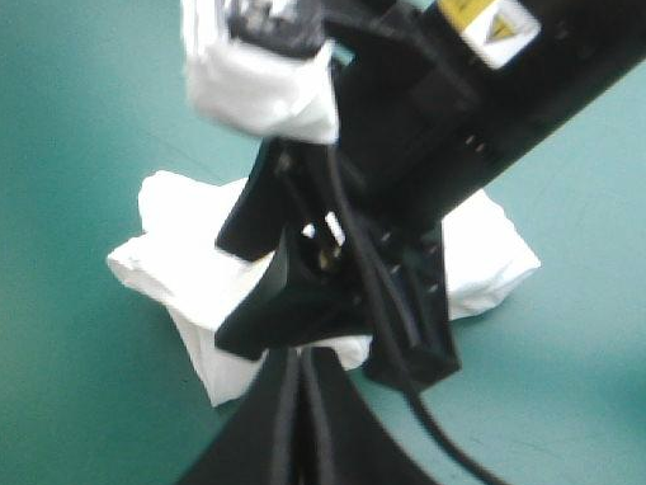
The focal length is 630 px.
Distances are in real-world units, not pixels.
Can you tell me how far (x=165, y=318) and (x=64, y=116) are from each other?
7.53 inches

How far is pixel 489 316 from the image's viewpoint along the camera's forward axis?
416 millimetres

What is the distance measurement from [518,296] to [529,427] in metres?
0.082

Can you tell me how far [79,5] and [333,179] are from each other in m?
0.429

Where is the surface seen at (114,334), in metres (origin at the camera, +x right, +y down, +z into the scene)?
(-0.138, 0.061, 0.413)

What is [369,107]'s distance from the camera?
0.704 ft

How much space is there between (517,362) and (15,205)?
365 mm

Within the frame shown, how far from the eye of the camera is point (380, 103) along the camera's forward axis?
0.213 metres

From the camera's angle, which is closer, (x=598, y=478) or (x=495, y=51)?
(x=495, y=51)

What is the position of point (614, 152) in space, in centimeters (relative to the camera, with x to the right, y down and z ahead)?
(21.0, -6.5, 46.4)

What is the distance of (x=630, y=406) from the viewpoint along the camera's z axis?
393 millimetres

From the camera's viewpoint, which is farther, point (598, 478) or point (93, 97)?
point (93, 97)

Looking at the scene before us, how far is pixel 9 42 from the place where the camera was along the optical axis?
0.515 m

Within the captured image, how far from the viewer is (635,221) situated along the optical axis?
0.442 m

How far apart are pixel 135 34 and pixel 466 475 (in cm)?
41.6

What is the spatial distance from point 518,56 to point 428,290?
86mm

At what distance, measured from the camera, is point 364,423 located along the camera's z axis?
3.50 inches

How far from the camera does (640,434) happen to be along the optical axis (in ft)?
1.269

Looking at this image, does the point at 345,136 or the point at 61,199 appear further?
the point at 61,199

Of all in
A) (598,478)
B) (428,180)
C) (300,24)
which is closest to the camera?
(300,24)

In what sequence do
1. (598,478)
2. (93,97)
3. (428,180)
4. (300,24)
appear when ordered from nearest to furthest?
(300,24)
(428,180)
(598,478)
(93,97)

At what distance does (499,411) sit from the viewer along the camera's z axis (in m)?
0.392

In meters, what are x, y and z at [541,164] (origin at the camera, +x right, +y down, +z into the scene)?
(0.157, -0.057, 0.461)
